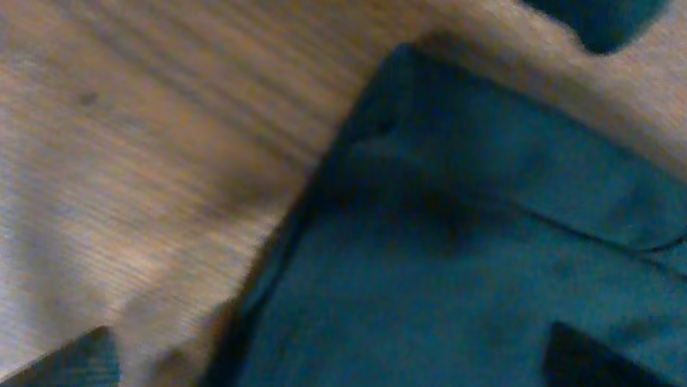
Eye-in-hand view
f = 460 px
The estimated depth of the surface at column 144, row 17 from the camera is 3.6 inches.
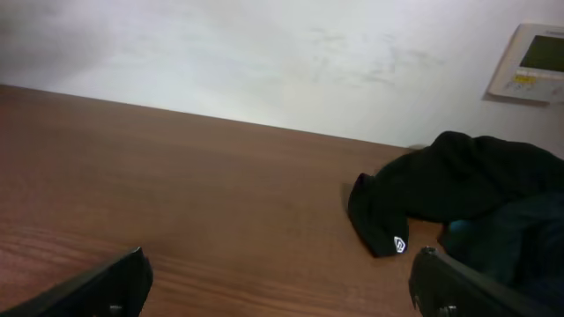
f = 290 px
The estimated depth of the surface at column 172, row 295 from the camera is 10.2 inches.
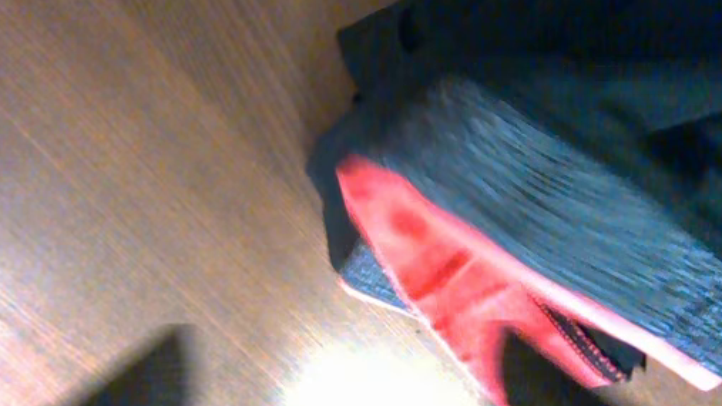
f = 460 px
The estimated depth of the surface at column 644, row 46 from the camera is 6.8 inches.
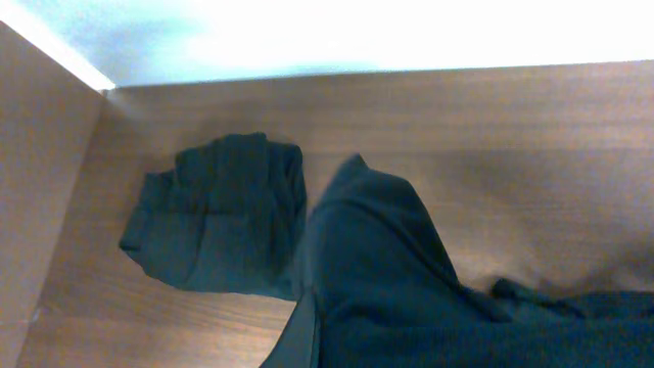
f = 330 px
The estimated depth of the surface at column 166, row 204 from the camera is 17.7 inches.
